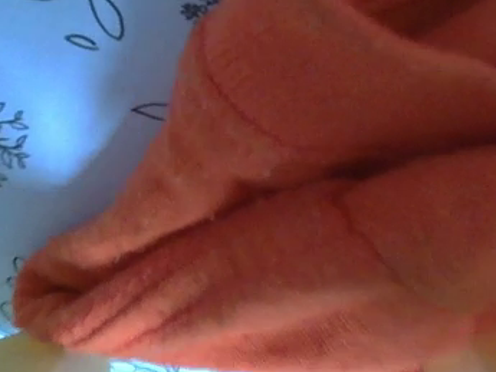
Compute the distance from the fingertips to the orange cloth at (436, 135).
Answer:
0.052 m
